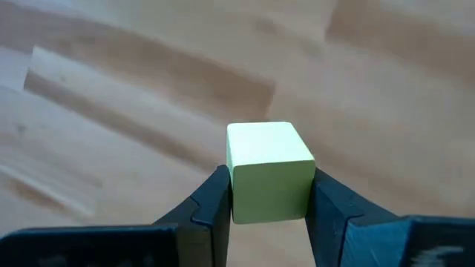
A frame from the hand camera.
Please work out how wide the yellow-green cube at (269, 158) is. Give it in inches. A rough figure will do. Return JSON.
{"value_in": 1}

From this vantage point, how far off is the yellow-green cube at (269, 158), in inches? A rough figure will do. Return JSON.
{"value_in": 3}

